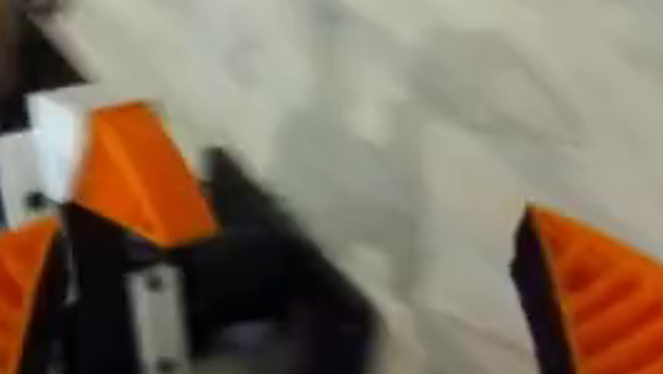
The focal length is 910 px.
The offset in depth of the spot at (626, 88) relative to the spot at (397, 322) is -15.4 centimeters.
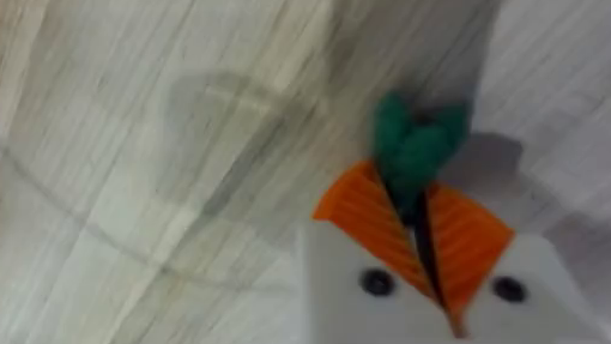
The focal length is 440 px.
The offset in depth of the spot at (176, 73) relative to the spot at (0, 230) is -3.9 centimeters.
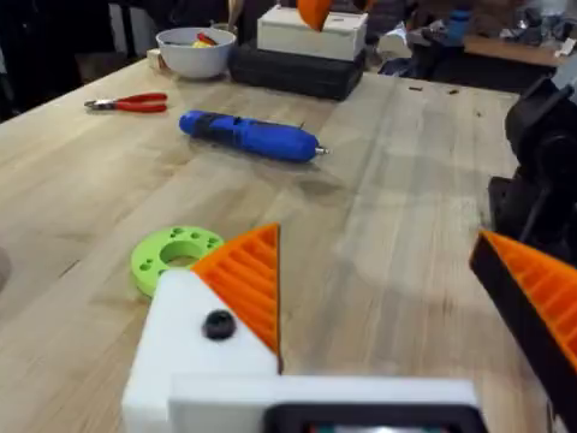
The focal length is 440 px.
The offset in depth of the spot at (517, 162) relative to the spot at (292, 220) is 14.4 centimeters.
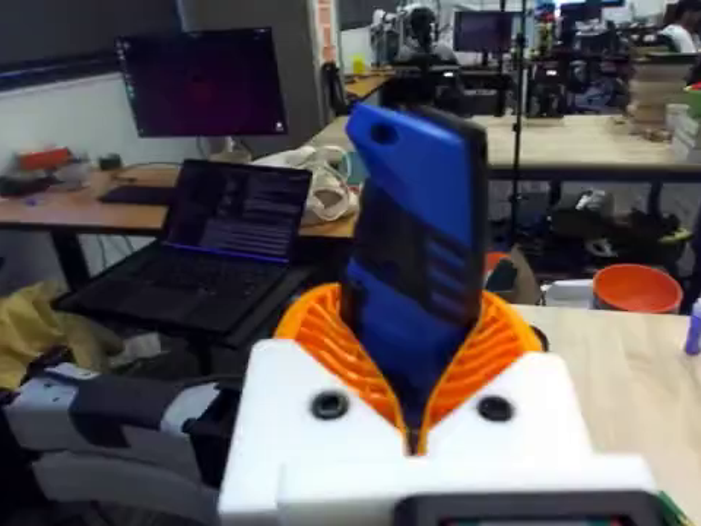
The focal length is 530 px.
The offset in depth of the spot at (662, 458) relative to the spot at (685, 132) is -133.8 centimeters.
